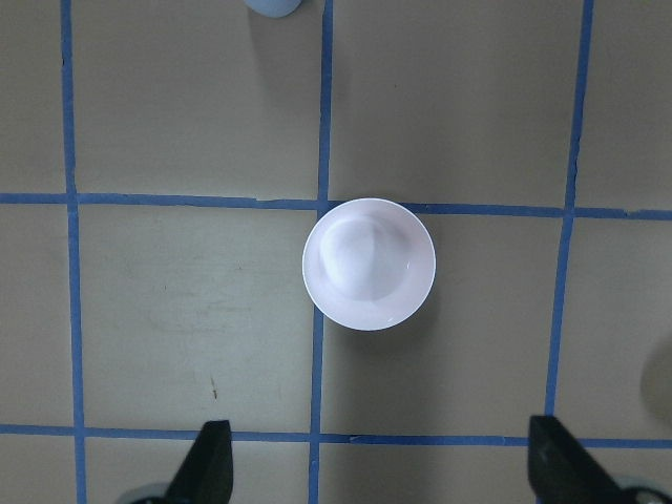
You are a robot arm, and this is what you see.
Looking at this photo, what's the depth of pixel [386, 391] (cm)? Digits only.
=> 49.6
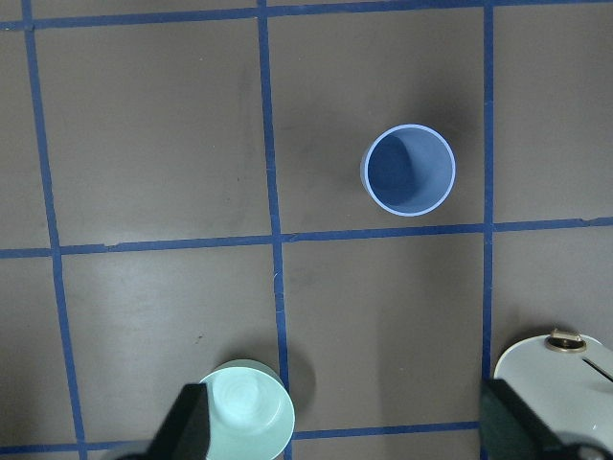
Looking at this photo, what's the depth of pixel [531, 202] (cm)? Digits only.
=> 49.4
